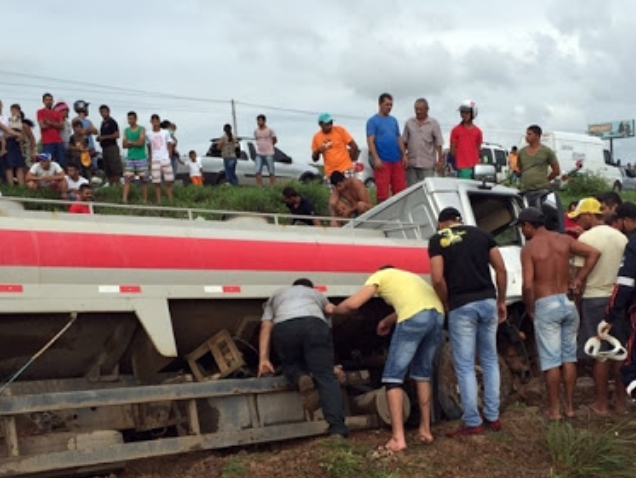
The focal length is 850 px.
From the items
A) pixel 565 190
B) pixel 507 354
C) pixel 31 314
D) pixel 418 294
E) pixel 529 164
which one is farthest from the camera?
pixel 565 190

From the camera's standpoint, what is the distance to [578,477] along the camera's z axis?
5626 millimetres

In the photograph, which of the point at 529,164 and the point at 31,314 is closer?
the point at 31,314

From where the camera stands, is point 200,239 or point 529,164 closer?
point 200,239

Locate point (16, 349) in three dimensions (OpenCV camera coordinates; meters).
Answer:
(-1.98, 0.73, 5.73)

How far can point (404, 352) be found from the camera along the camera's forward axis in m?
6.56

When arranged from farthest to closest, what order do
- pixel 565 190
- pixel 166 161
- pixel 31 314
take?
1. pixel 565 190
2. pixel 166 161
3. pixel 31 314

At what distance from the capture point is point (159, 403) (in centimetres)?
603

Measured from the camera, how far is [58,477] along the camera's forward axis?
18.0 feet

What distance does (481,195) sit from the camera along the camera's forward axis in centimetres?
858

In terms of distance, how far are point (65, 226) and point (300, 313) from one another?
1740 millimetres

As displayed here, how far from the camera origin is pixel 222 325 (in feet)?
21.5

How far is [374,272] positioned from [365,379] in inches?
36.7

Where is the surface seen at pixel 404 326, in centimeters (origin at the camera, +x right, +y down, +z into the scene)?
(67, 68, 653)

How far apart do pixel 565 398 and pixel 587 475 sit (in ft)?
5.86

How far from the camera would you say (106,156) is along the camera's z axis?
48.1 ft

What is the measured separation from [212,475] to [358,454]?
105 centimetres

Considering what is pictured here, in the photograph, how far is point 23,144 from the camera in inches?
549

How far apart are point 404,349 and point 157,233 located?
2057 mm

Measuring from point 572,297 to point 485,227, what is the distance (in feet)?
4.49

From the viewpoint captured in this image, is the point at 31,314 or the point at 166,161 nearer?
the point at 31,314

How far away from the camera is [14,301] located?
5410 mm

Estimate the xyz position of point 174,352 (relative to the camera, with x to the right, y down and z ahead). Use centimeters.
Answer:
(-98, 78, 593)
